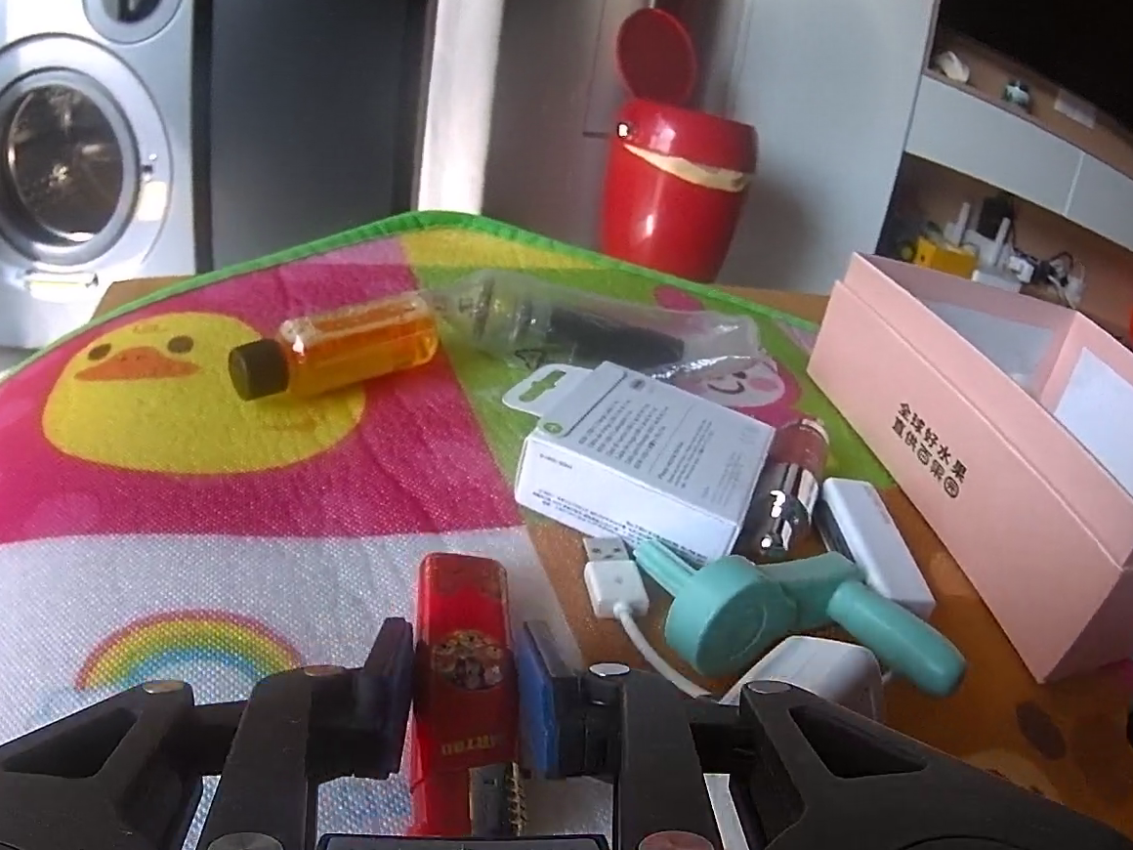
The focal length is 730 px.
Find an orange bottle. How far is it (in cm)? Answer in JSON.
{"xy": [351, 350], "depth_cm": 26.3}
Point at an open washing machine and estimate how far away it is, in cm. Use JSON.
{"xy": [58, 149], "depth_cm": 114.7}
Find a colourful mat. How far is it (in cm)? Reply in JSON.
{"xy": [185, 501], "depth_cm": 20.6}
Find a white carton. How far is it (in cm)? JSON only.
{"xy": [644, 462], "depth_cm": 20.8}
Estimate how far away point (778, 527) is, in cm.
20.5
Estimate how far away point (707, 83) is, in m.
1.431
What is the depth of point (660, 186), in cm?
108.9
